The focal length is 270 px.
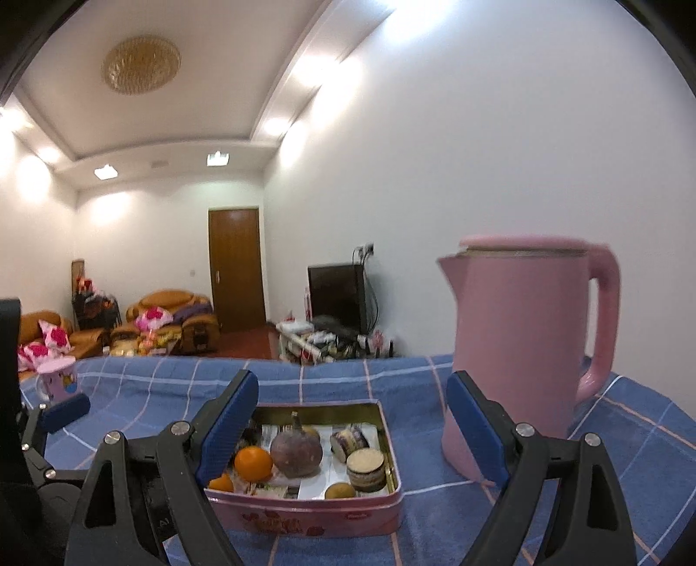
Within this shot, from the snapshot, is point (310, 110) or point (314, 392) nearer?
point (314, 392)

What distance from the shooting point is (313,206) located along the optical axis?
2466 mm

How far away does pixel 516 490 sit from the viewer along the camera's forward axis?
4.5 centimetres

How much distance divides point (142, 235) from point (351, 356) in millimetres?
4062

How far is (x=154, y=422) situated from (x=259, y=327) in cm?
437.3

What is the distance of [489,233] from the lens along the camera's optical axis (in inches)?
38.05

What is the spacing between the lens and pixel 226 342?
3624mm

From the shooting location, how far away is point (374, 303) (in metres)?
1.737

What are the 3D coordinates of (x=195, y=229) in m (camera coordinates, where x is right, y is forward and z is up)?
(-2.552, 3.770, 1.159)

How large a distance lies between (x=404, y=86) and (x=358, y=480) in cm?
176.2

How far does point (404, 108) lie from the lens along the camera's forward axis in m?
1.236

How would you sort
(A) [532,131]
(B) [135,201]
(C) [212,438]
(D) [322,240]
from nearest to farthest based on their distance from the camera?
(C) [212,438], (A) [532,131], (D) [322,240], (B) [135,201]

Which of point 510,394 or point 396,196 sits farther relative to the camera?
point 396,196

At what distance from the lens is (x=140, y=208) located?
319.9 centimetres

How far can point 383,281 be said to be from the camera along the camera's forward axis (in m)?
1.638

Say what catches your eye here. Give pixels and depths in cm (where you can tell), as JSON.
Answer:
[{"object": "pink cartoon mug", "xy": [59, 379]}, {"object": "pink rectangular tin", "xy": [317, 515], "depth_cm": 13.8}, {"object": "tall pink kettle", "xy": [522, 343], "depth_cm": 15.5}, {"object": "dull purple round fruit", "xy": [297, 450], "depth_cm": 21.1}]

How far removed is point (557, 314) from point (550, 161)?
36.01 inches

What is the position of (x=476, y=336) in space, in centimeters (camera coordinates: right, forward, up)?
(9.6, 18.8, -2.8)
